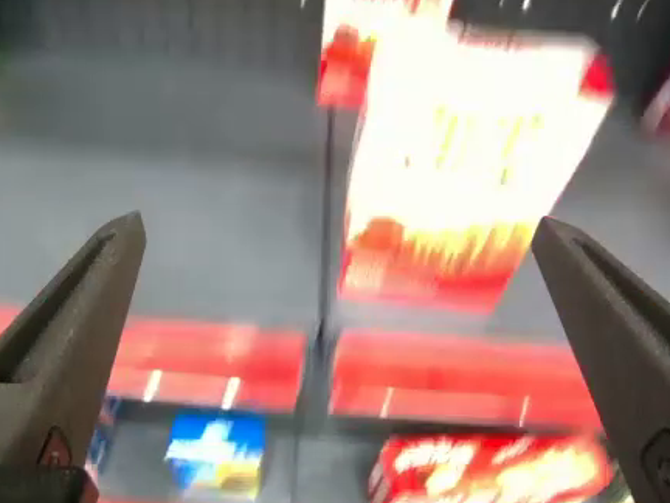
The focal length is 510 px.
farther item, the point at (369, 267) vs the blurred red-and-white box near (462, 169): the point at (369, 267)
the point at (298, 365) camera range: 29.0 centimeters
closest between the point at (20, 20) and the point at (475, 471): the point at (20, 20)
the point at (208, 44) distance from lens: 46.6 centimeters
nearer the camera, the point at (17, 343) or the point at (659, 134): the point at (17, 343)
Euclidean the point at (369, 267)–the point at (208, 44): 30.6 centimeters
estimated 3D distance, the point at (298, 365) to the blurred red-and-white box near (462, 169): 14.2 centimeters
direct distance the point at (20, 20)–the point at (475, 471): 63.3 centimeters
